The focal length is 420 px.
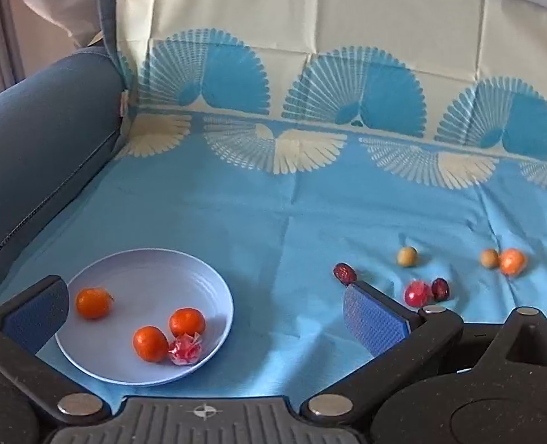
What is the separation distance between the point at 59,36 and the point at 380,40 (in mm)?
811

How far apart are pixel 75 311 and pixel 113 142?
0.398m

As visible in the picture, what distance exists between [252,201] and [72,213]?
0.262m

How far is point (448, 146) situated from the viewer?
73.8cm

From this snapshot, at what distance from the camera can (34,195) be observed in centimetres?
51.6

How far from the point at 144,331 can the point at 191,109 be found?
1.623 ft

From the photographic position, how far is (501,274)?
1.637 ft

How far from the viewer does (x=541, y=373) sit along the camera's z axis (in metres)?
0.065

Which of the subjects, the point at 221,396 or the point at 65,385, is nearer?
the point at 65,385

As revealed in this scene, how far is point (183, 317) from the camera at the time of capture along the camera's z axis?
41.0 centimetres

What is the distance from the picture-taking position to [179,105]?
75.9 cm

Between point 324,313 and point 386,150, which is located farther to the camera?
point 386,150

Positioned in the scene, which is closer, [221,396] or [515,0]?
[221,396]

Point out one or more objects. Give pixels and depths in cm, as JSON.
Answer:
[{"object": "pale blue plate", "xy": [153, 268], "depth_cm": 48.5}]

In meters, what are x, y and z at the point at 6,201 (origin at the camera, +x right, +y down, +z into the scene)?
(-0.333, -0.020, 0.458)

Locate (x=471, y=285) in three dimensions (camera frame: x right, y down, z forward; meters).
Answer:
(0.250, 0.082, 0.488)

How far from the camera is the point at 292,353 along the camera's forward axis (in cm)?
40.3

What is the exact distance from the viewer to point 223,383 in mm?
381
